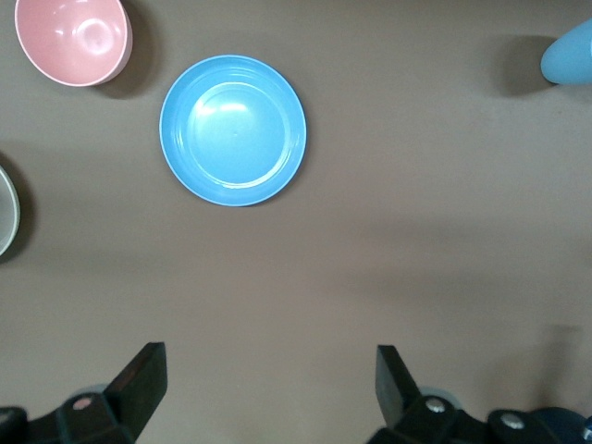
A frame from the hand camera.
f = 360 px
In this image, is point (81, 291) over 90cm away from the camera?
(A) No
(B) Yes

A

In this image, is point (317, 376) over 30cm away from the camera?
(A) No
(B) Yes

B

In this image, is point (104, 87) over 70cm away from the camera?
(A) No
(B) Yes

A

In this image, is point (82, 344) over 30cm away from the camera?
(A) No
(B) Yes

B

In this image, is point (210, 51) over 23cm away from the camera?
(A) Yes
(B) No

A

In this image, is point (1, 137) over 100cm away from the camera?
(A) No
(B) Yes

A

